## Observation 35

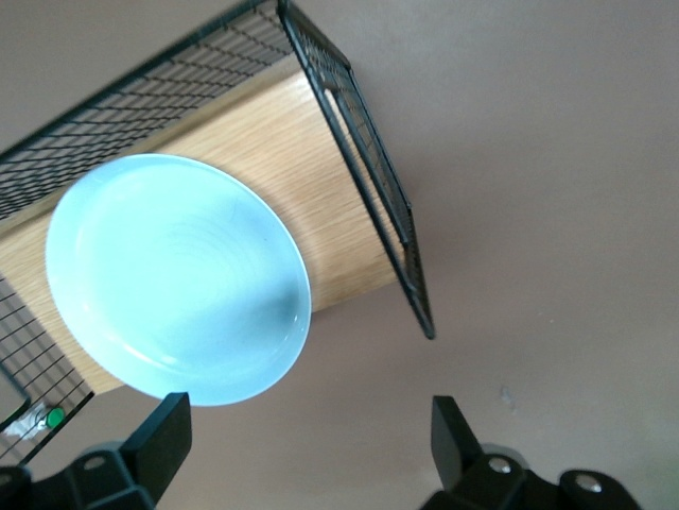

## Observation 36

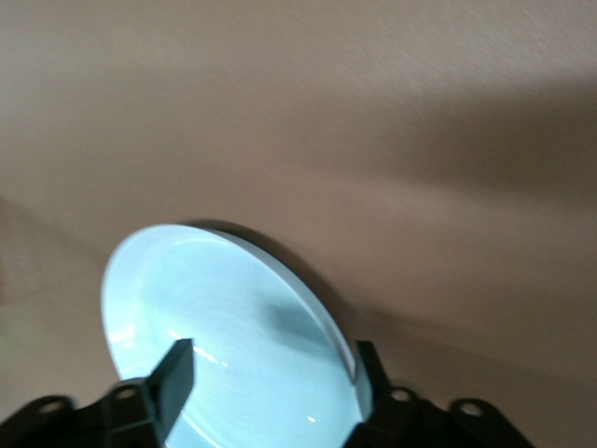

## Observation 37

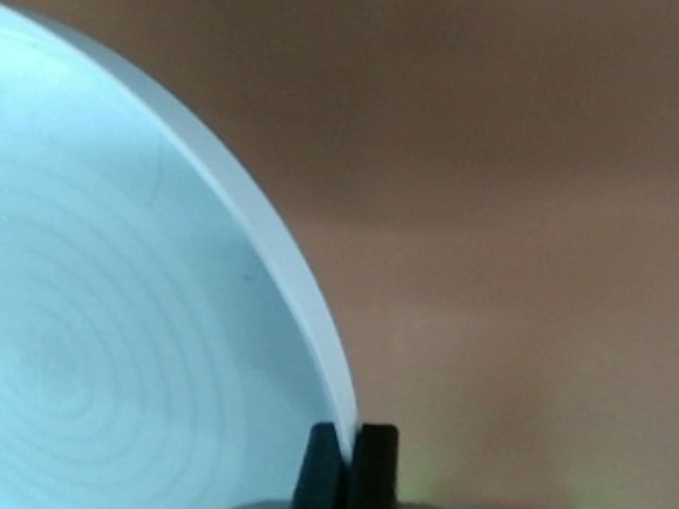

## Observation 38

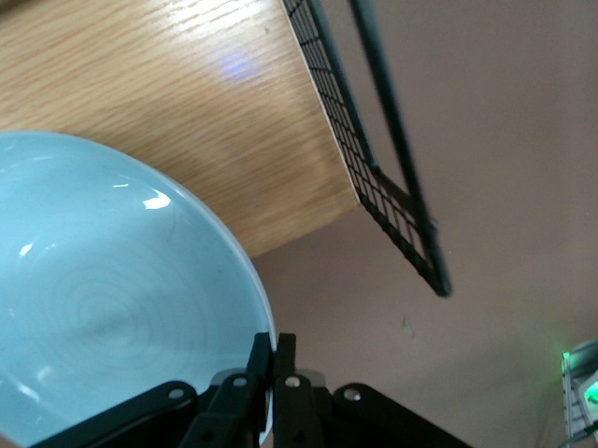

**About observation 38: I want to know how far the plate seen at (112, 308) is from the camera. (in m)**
0.156m

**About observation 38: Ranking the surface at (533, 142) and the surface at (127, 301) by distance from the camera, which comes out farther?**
The surface at (533, 142)

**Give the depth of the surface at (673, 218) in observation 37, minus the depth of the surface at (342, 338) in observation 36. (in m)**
0.261m

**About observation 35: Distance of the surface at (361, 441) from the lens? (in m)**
0.539m

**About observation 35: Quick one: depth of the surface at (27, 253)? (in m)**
0.298m

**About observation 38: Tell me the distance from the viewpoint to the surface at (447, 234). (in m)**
0.402m

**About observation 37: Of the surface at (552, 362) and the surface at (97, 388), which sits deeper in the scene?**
The surface at (552, 362)

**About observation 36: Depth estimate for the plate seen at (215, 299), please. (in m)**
0.203m

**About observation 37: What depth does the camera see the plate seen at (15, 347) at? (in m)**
0.201m

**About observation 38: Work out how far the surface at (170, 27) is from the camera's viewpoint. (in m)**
0.151m

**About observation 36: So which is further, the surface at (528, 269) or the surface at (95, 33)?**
The surface at (95, 33)

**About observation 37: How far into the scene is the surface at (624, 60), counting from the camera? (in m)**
0.373m

